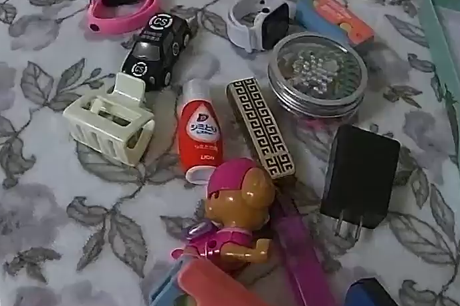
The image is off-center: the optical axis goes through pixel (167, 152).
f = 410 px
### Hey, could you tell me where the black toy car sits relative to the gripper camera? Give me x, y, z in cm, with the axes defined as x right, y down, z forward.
(-0.5, -9.0, 29.1)

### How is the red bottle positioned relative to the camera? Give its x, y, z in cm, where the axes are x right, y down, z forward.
(1.8, -2.4, 25.7)

